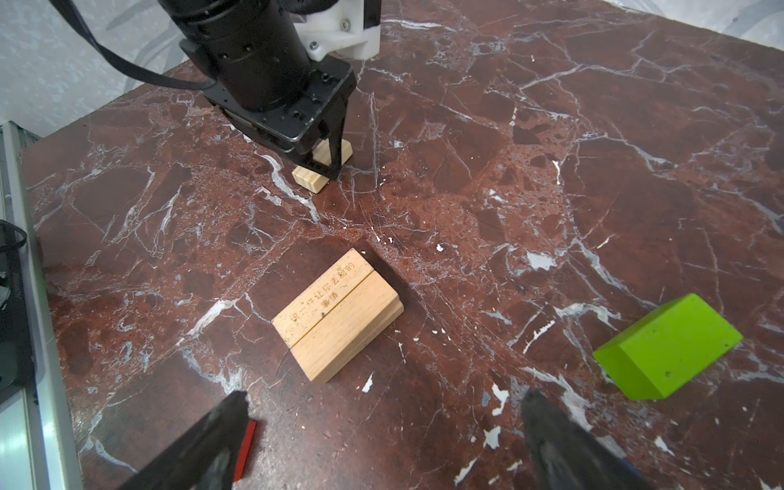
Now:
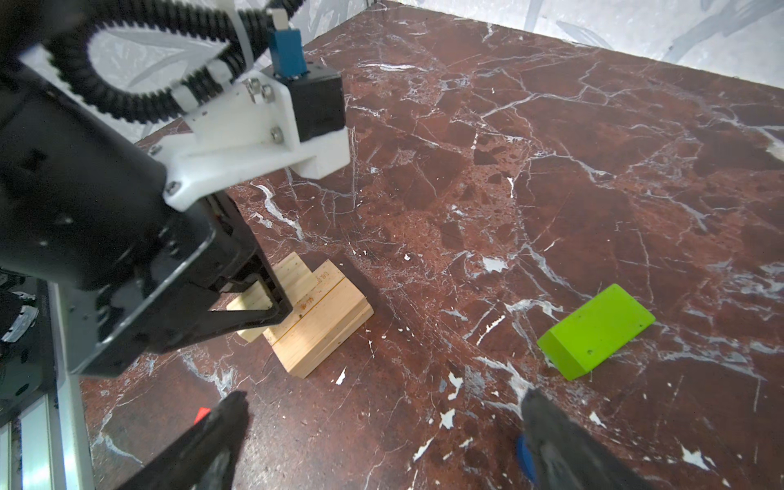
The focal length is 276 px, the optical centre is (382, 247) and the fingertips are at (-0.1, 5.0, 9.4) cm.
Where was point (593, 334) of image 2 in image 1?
[671, 352]
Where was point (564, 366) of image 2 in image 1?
[637, 388]
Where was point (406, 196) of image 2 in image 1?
[436, 176]
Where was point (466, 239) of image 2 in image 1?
[507, 230]
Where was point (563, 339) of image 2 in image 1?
[636, 358]
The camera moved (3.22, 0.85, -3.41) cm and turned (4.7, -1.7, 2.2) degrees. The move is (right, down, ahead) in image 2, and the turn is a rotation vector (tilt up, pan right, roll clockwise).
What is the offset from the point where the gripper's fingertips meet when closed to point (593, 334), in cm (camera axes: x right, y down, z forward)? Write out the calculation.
Match in image 1: (671, 352)
Lens distortion: small
With the camera's turn undone = (671, 352) rotated by (-4.7, 1.7, -2.2) degrees = (704, 371)
Shift in x = 704 − 593 = 111 px
Pixels from centre = 704 − 382 = 322 px
Depth = (focal length × move right − pixels from centre × move ahead) / shift = (276 × 3.22 − 322 × (-3.41)) / 111 = (888.72 − (-1098.02)) / 111 = 1986.74 / 111 = 17.9 cm
Right of the camera ≈ 13.8 cm
Down from the camera ≈ 5.3 cm
From the fingertips = (right, down, depth) − fingertips = (13.8, 5.3, 17.9) − (-0.1, 5.0, 9.4) = (13.9, 0.3, 8.5) cm
Would closing now pinch that exact spot? no
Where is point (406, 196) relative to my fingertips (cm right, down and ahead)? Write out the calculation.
Match in image 1: (436, 176)
Lens distortion: small
With the camera's turn undone = (436, 176) rotated by (-4.7, 1.7, -2.2) degrees = (441, 197)
Shift in x = 441 − 406 = 35 px
Pixels from centre = 441 − 382 = 59 px
Depth = (focal length × move right − pixels from centre × move ahead) / shift = (276 × 3.22 − 59 × (-3.41)) / 35 = (888.72 − (-201.19)) / 35 = 1089.91 / 35 = 31.1 cm
Right of the camera ≈ 2.8 cm
Down from the camera ≈ -5.4 cm
From the fingertips = (right, down, depth) − fingertips = (2.8, -5.4, 31.1) − (-0.1, 5.0, 9.4) = (2.9, -10.4, 21.7) cm
Would closing now pinch that exact spot? no
